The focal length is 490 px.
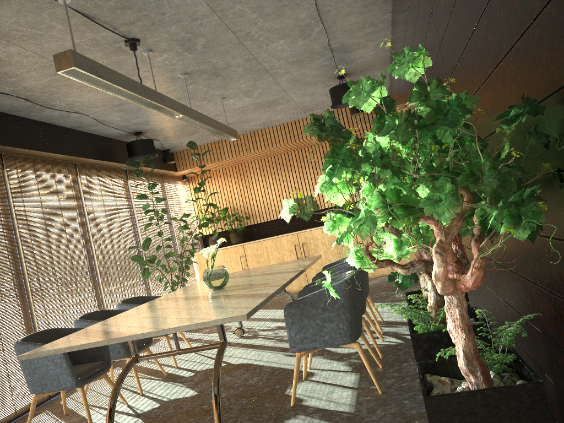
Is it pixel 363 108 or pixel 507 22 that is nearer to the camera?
pixel 363 108

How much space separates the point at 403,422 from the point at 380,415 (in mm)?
228

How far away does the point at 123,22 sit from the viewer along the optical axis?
427 centimetres

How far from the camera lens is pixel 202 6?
4.31 m

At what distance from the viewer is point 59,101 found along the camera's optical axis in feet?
19.2

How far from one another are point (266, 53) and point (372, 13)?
4.23ft

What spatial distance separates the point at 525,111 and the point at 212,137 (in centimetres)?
881

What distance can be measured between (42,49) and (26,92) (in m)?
1.14

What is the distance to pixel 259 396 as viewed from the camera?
4.41 meters

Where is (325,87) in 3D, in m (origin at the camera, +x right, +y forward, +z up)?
(0.70, 7.91, 2.00)

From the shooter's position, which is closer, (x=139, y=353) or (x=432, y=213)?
(x=432, y=213)

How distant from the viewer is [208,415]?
4.21 m

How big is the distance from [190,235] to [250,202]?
71.7 inches

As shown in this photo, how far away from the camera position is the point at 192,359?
21.0 feet

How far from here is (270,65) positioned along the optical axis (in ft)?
20.5

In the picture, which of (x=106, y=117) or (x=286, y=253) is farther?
(x=286, y=253)

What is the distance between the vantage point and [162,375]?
5.92 metres

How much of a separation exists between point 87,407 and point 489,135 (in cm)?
412

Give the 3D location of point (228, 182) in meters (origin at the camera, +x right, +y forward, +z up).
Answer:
(-1.26, 11.43, 0.68)

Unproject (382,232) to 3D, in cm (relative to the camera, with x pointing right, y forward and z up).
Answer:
(50, 242, -11)

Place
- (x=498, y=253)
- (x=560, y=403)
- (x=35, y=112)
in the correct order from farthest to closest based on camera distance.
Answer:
(x=35, y=112) → (x=498, y=253) → (x=560, y=403)

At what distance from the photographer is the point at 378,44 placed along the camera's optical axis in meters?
6.37

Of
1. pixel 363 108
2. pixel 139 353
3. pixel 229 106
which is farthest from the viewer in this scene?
pixel 229 106
